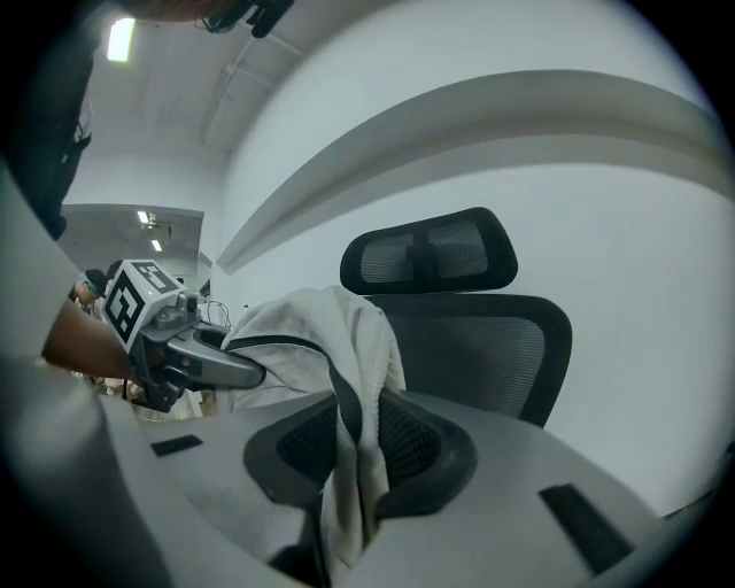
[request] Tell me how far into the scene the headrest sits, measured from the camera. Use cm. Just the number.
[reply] 33.1
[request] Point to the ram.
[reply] Not in view.
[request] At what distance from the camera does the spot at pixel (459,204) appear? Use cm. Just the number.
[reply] 35.3
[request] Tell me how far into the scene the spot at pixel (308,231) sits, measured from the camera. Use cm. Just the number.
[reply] 67.9
